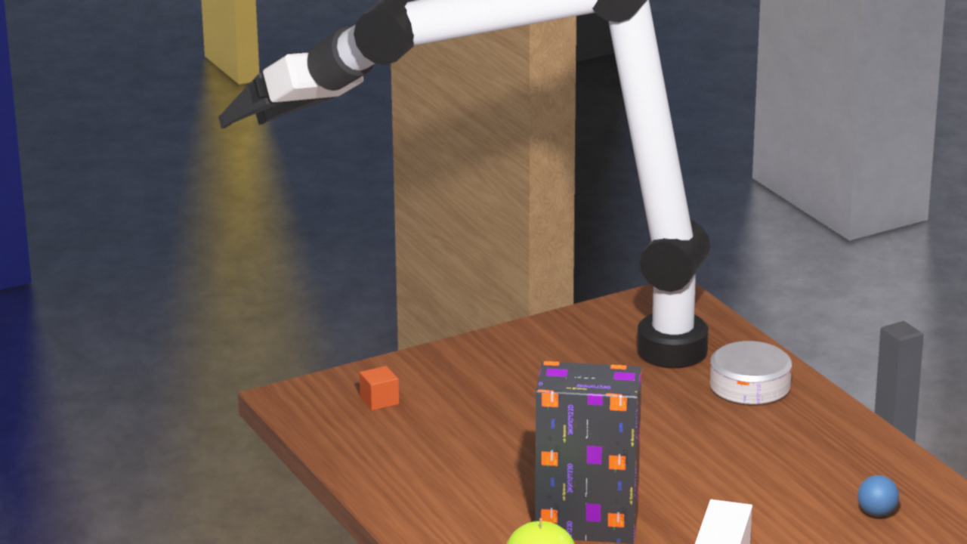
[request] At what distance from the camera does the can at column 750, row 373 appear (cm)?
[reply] 264
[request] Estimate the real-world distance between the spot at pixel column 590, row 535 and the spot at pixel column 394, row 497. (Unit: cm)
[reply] 21
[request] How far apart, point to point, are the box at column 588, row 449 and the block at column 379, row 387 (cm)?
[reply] 34
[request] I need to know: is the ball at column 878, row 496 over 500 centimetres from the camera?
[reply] No.
